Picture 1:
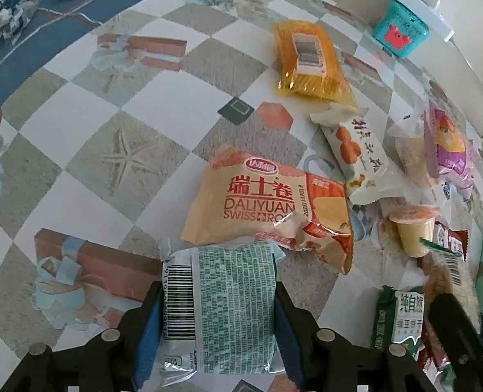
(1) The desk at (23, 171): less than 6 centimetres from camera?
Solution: no
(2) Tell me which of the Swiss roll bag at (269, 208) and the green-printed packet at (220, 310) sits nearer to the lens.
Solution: the green-printed packet
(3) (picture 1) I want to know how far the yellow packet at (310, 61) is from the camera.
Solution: 18.0 centimetres
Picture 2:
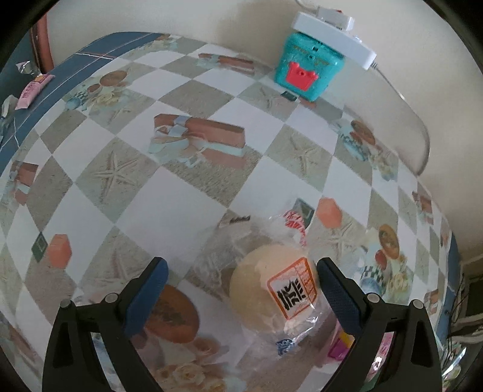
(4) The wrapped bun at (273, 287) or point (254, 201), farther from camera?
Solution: point (254, 201)
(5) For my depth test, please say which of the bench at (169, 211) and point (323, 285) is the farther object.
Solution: the bench at (169, 211)
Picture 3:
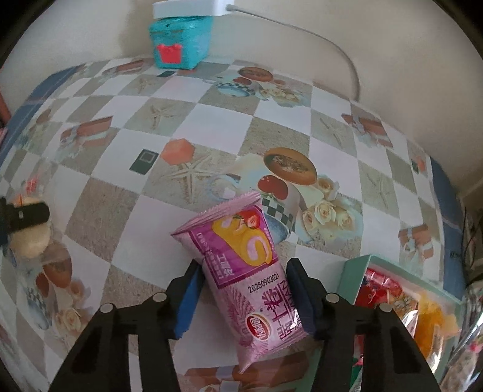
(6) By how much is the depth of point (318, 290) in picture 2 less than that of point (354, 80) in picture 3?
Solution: 14.6 centimetres
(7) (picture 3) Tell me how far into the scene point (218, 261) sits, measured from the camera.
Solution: 9.2 centimetres
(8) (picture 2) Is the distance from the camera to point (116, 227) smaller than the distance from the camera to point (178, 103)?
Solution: yes
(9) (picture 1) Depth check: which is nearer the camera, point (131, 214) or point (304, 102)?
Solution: point (131, 214)
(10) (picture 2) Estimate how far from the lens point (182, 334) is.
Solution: 10.2 centimetres
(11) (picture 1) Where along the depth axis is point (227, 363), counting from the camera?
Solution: 9.1 centimetres
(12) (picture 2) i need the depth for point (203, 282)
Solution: 11.9 centimetres
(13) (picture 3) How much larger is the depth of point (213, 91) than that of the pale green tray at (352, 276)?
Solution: 9.8 centimetres
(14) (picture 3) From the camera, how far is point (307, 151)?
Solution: 18.5 centimetres
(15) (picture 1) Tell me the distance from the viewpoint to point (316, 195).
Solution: 14.0 centimetres
